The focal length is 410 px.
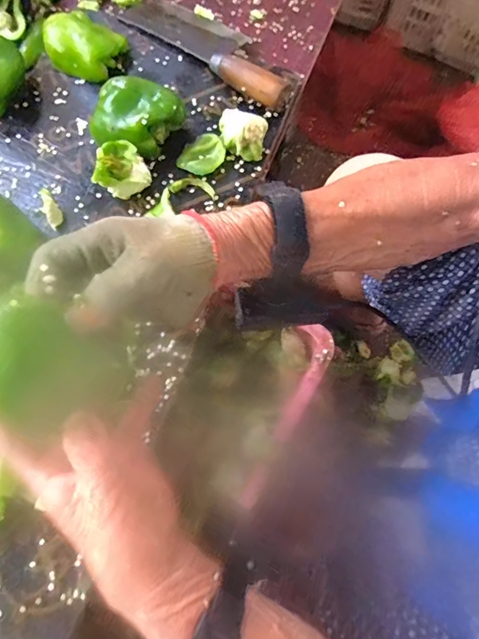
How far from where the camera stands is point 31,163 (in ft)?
1.47

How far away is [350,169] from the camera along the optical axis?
0.39 metres

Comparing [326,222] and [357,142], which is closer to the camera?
[326,222]

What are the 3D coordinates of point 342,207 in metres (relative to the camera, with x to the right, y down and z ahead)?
(0.072, -0.079, 0.283)

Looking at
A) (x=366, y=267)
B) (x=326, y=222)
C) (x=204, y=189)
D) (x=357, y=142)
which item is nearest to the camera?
(x=326, y=222)

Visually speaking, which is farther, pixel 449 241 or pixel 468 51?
pixel 468 51

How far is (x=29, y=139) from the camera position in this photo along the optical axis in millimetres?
456

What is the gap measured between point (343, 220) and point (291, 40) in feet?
1.25

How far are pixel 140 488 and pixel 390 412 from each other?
548mm

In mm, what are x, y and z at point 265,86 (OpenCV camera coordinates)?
(29, -257, 442)

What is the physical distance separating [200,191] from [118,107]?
11.6 cm

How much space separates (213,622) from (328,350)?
0.30 meters

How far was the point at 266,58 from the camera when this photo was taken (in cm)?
50.8

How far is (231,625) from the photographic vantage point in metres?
0.25

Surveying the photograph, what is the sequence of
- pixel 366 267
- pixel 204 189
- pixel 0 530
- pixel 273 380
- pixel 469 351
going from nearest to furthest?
1. pixel 366 267
2. pixel 0 530
3. pixel 469 351
4. pixel 204 189
5. pixel 273 380

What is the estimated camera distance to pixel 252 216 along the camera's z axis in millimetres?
270

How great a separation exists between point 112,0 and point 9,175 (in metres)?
0.30

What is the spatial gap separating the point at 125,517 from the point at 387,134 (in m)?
0.91

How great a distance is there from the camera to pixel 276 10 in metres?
0.54

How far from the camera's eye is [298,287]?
0.32 m

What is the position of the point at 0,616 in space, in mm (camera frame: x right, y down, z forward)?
(-191, 236, 338)

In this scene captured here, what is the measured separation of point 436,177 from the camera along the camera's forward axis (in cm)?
28.3

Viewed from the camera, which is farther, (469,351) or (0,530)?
(469,351)
